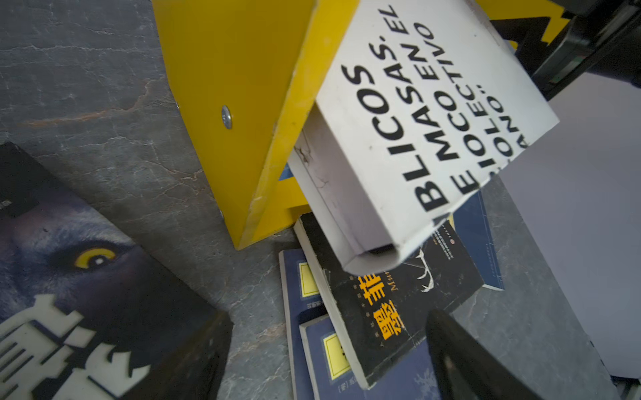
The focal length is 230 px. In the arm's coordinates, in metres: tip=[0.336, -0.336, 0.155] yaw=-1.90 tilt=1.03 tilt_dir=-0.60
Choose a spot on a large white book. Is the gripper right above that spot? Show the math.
Large white book: pixel (416, 121)
Going straight down, the gripper lands at: (261, 329)
Error right in the picture ≈ 0.026 m
Error up in the picture ≈ 0.075 m
Picture right, in the arm's axes = (cos(yaw), sin(yaw)) = (cos(-1.90), sin(-1.90)) = (-0.323, -0.946)
Picture up, in the arm's axes = (-sin(yaw), cos(yaw)) = (0.946, -0.323)
Move = error right × picture right + error up × picture up = 0.026 × (-0.323, -0.946) + 0.075 × (0.946, -0.323) = (0.063, -0.049) m
Target = tip + move = (0.336, -0.336) + (0.063, -0.049) = (0.399, -0.385) m
Length of the move = √(0.063² + (-0.049)²) = 0.080 m
Lined up (within 0.02 m)? 0.080 ≥ 0.02, so no
